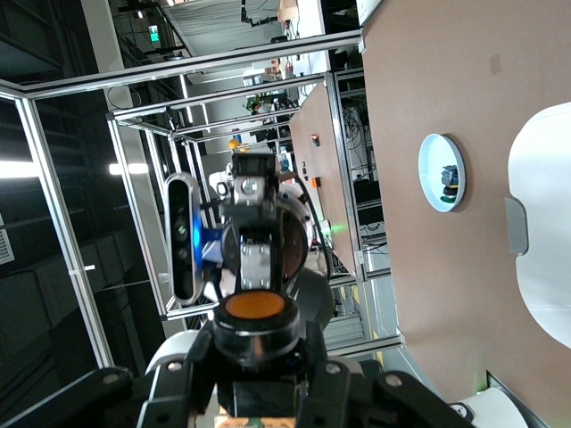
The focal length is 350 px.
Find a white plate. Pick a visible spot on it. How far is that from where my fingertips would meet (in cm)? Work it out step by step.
Where the fingertips would meet: at (264, 341), depth ~ 16.4 cm
White plate: at (439, 153), depth ~ 79.6 cm
Ahead = object depth - fingertip depth = 79.6 - 16.4 = 63.2 cm
Right of the fingertips ~ 36.2 cm
Down from the fingertips ~ -20.2 cm
Distance = sqrt(ahead**2 + right**2 + down**2) = sqrt(63.2**2 + 36.2**2 + (-20.2)**2) = 75.6 cm
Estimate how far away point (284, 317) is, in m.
0.136
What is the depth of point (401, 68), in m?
0.934
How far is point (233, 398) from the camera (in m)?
0.134
